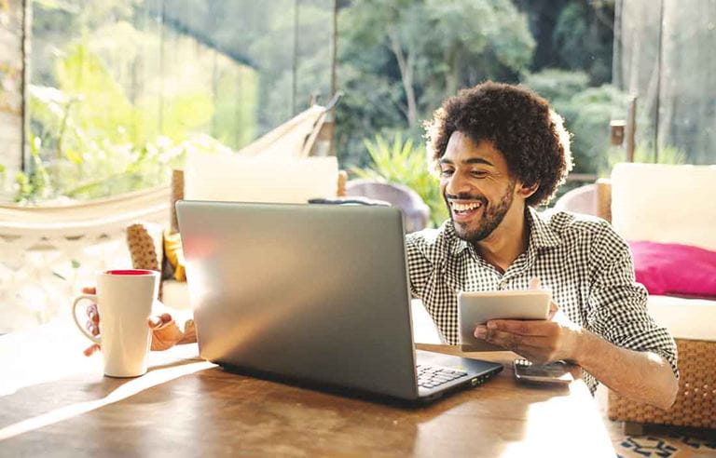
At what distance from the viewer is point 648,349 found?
1.11m

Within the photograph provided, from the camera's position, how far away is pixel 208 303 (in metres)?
0.88

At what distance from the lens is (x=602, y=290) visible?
1.23 metres

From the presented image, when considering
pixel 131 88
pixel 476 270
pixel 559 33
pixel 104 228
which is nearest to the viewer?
pixel 476 270

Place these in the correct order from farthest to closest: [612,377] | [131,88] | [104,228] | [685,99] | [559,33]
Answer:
[559,33] → [685,99] → [131,88] → [104,228] → [612,377]

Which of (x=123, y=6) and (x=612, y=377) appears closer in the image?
(x=612, y=377)

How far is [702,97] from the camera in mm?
4480

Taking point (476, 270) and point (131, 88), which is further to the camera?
point (131, 88)

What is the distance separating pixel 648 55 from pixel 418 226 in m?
2.34

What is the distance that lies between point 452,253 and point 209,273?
23.2 inches

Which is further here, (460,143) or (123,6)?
(123,6)

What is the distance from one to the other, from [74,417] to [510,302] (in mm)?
443

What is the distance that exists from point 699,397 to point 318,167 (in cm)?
150

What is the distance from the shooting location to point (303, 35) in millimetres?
4754

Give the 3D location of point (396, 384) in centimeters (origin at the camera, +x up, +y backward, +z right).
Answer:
(-15, -75, 4)

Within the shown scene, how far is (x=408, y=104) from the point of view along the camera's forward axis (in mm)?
8852

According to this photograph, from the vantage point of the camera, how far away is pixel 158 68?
4055 millimetres

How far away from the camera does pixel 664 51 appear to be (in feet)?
15.4

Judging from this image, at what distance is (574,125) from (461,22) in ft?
5.61

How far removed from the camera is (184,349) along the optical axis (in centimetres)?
103

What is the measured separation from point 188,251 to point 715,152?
4272 millimetres

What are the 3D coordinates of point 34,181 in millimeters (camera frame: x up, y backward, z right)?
(204, -3359, -1402)

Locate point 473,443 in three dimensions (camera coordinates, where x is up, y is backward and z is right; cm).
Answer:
(-18, -65, 10)
